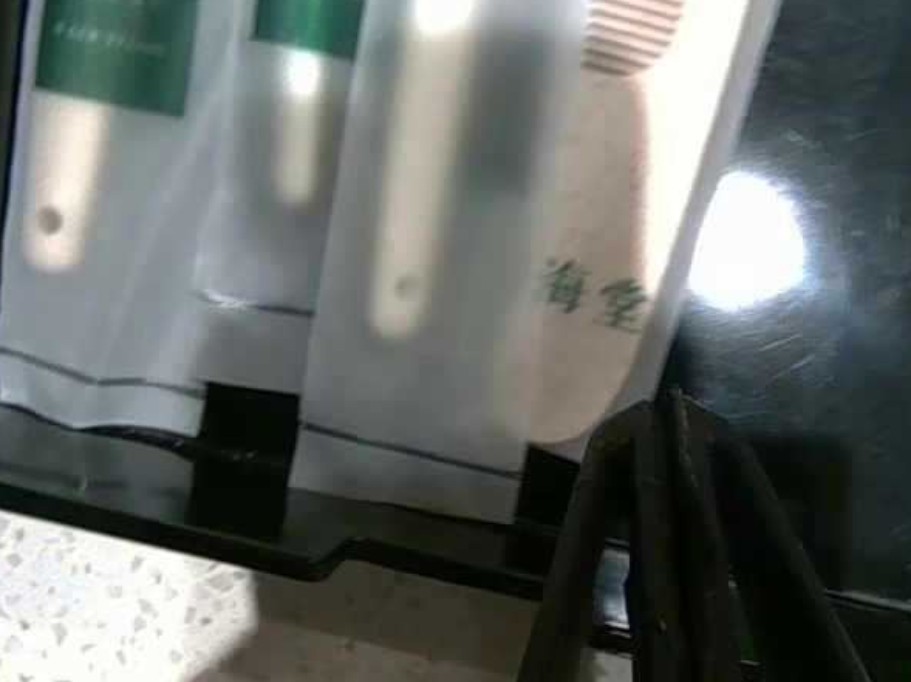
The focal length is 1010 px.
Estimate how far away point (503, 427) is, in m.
0.188
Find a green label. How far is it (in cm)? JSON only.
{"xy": [122, 5], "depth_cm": 17.0}
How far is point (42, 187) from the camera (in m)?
0.178
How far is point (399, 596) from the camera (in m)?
0.210
